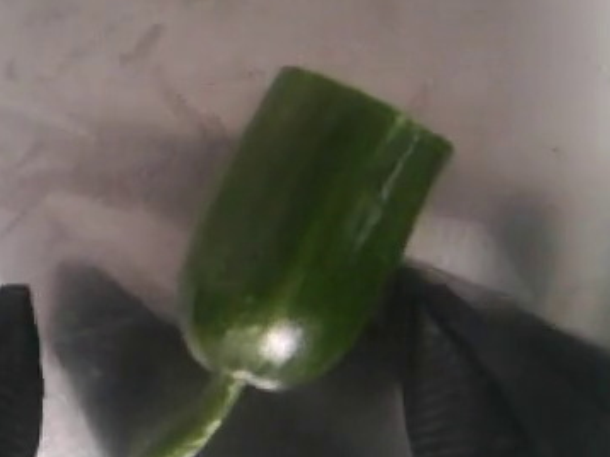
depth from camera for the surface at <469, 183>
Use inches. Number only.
5.2
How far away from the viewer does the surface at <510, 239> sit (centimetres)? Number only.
13.3
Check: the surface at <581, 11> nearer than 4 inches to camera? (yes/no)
No
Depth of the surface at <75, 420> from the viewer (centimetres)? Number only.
13.6
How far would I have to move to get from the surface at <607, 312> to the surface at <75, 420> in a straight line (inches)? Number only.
3.3
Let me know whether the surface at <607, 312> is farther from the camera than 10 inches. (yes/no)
No
